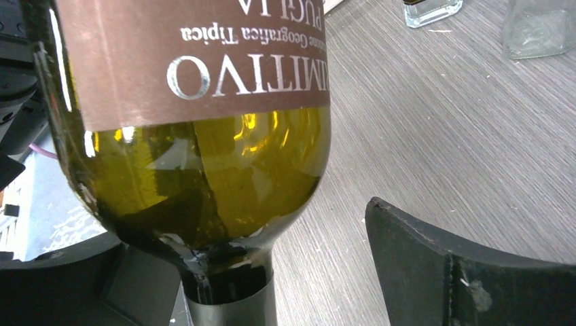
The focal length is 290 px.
<question>How far back from the lens is the surface at (335, 283) (inches)?</question>
<answer>12.1 in</answer>
<question>Work out how far the surface at (354, 286) is from the camera's viewpoint. Answer in inches.</question>
<answer>11.8 in</answer>
<question>Please tell me the depth of the surface at (407, 98) as seen from the camera. Answer in inches.</question>
<answer>13.3 in</answer>
<question>What is the Euclidean distance between the surface at (407, 98) and the surface at (354, 286) (inches)?</question>
<answer>8.5 in</answer>
<question>From this vantage point, how far off is the surface at (562, 132) (inches)?</question>
<answer>10.2 in</answer>
<question>The surface at (391, 128) or the surface at (523, 141): which one is nearer the camera?</question>
<answer>the surface at (523, 141)</answer>
<question>How far into the scene is the surface at (190, 86), counting from the camera (inches)?</question>
<answer>2.4 in</answer>
<question>What's the straight distance from the surface at (562, 132) over to the surface at (190, 86) (inches)?</question>
<answer>13.1 in</answer>
